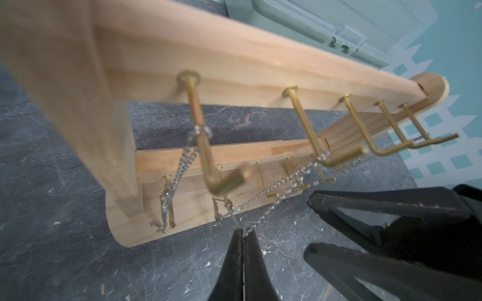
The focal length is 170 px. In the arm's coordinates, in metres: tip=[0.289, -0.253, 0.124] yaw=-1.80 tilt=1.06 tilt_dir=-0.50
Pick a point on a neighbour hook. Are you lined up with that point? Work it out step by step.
Neighbour hook: pixel (312, 135)
Where the gripper would land if it went straight down: (199, 246)
Error right in the image ≈ -0.001 m
Error up in the image ≈ 0.028 m
Image right, in the arm's axes = (cos(yaw), sin(yaw)) = (cos(-1.80), sin(-1.80)) = (-0.227, -0.974)
Image up, in the arm's axes = (-sin(yaw), cos(yaw)) = (0.974, -0.227)
Move = error right × image right + error up × image up = -0.001 × (-0.227, -0.974) + 0.028 × (0.974, -0.227) = (0.027, -0.005) m
Goal = tip + move = (0.289, -0.253) + (0.027, -0.005) = (0.316, -0.258) m
Length of the move = √(0.027² + (-0.005)²) = 0.027 m
Lined up (within 0.02 m)? 0.027 ≥ 0.02, so no
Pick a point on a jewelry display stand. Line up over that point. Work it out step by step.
Jewelry display stand: pixel (235, 59)
Where the gripper would land if it went straight down: (199, 246)
Error right in the image ≈ -0.036 m (as if seen from straight overhead; perspective puts the point's pixel right of the landing spot)
Error up in the image ≈ 0.039 m
Image right, in the arm's axes = (cos(yaw), sin(yaw)) = (cos(-1.80), sin(-1.80)) = (-0.227, -0.974)
Image up, in the arm's axes = (-sin(yaw), cos(yaw)) = (0.974, -0.227)
Move = error right × image right + error up × image up = -0.036 × (-0.227, -0.974) + 0.039 × (0.974, -0.227) = (0.046, 0.026) m
Goal = tip + move = (0.289, -0.253) + (0.046, 0.026) = (0.335, -0.227) m
Length of the move = √(0.046² + 0.026²) = 0.053 m
Already lined up (within 0.02 m)? 0.053 ≥ 0.02, so no
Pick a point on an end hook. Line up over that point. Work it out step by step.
End hook: pixel (201, 145)
Where the gripper would land if it went straight down: (199, 246)
Error right in the image ≈ -0.041 m
Error up in the image ≈ 0.015 m
Image right, in the arm's axes = (cos(yaw), sin(yaw)) = (cos(-1.80), sin(-1.80)) = (-0.227, -0.974)
Image up, in the arm's axes = (-sin(yaw), cos(yaw)) = (0.974, -0.227)
Move = error right × image right + error up × image up = -0.041 × (-0.227, -0.974) + 0.015 × (0.974, -0.227) = (0.024, 0.037) m
Goal = tip + move = (0.289, -0.253) + (0.024, 0.037) = (0.313, -0.216) m
Length of the move = √(0.024² + 0.037²) = 0.044 m
Already lined up (within 0.02 m)? 0.044 ≥ 0.02, so no
